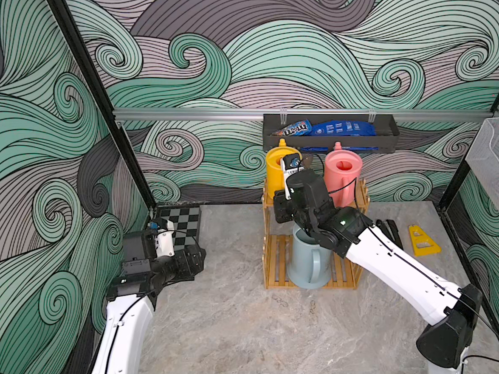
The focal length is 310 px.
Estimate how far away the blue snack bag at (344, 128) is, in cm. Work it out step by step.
Actual size ≈ 19.9 cm
Opposite edges: (312, 128), (376, 128)
Size in the image = 376 - 312 = 64 px
Depth = focal length · actual size / size in the image = 310 · 19.9 / 64 = 96.4 cm
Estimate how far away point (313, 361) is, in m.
0.847
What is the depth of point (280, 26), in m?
0.809
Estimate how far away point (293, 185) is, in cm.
55.0
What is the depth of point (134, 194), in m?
1.169
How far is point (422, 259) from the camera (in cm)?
107.6
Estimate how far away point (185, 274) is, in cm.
71.6
